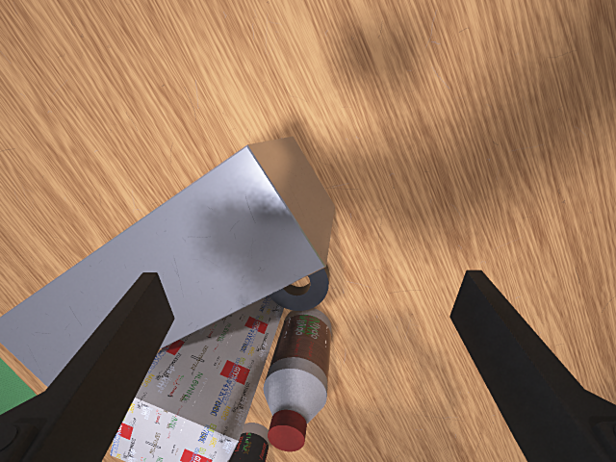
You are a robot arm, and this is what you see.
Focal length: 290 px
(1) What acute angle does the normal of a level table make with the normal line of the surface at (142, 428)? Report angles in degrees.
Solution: Approximately 0°
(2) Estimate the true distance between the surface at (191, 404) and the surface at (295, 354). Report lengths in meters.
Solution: Approximately 0.10 m
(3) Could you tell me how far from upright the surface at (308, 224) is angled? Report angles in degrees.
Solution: Approximately 0°
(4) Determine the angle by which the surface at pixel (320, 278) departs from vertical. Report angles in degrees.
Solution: Approximately 89°
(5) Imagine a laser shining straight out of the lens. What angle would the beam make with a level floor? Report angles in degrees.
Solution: Approximately 69°
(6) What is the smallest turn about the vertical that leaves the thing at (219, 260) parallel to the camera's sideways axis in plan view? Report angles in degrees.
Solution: Approximately 32°
